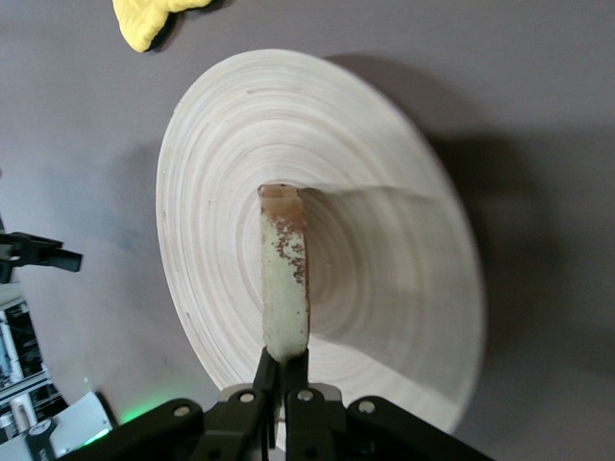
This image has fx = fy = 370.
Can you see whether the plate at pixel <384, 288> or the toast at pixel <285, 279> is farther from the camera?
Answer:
The plate
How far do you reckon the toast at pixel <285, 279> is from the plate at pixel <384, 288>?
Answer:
10 cm
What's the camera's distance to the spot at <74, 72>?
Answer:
52 cm
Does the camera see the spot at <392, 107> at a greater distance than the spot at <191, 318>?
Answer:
Nope
